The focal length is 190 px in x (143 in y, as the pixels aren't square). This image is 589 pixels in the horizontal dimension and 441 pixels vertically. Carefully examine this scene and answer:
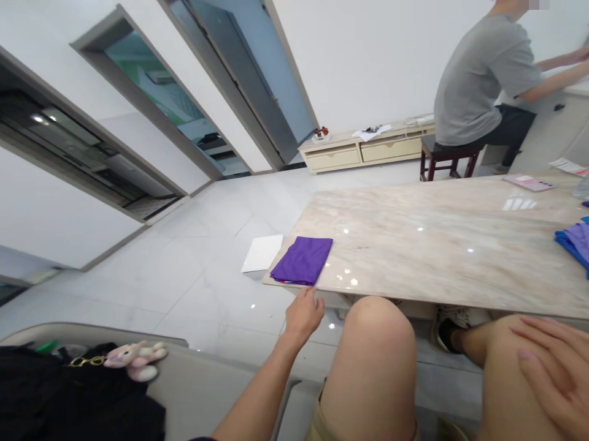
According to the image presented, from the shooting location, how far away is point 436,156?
104.5 cm

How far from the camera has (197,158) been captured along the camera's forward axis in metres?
3.371

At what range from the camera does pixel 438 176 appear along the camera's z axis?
1.592m

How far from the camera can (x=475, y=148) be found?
3.142 feet

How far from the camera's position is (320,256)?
2.203ft

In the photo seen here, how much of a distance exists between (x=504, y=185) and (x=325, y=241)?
78.2 centimetres

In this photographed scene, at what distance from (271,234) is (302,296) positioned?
1209 millimetres

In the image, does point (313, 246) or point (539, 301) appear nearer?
point (539, 301)

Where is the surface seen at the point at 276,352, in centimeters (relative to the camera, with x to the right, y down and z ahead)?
(-3.4, 34.5, 38.5)

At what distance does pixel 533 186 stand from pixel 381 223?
23.32 inches

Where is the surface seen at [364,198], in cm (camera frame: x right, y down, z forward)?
(34.0, -14.1, 88.7)

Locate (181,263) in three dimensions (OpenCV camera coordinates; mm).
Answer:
(-949, 491, 1831)

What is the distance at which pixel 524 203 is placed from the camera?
0.527 meters

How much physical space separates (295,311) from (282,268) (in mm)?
235

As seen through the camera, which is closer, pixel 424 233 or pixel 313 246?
pixel 424 233

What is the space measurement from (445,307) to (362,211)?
1.810 feet

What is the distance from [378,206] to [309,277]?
0.490 metres

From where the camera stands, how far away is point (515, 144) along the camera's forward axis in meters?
0.886

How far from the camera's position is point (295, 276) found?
61.6 cm

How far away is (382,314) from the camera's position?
0.291 metres
